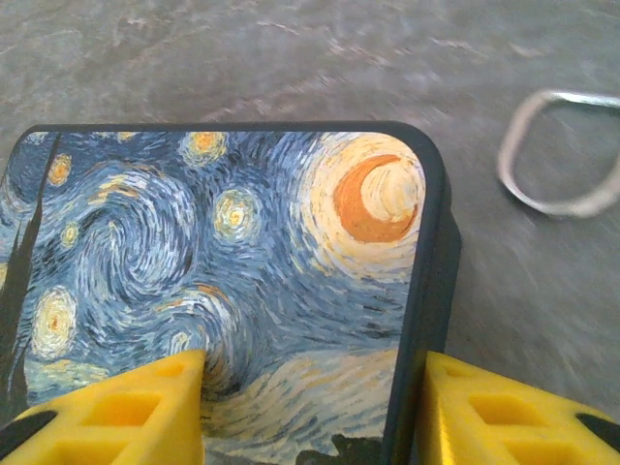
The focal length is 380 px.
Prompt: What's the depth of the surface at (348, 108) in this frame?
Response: 17.9 centimetres

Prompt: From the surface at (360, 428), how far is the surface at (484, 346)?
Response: 7.8 centimetres

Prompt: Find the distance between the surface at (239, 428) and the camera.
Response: 8.5 centimetres

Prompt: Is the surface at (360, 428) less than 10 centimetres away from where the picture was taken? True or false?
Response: True

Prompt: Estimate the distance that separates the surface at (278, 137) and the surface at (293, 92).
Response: 10.8 centimetres

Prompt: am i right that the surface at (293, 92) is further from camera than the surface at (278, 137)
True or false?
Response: True

